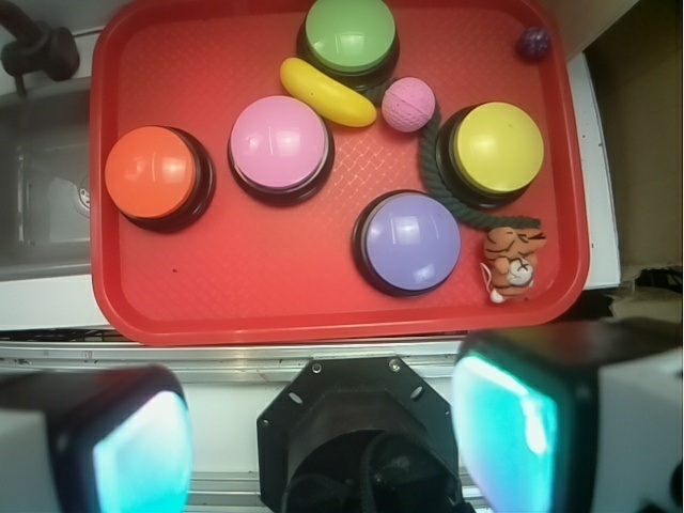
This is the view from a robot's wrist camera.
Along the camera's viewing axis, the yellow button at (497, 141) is 259 millimetres out.
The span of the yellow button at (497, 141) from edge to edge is 71 millimetres.
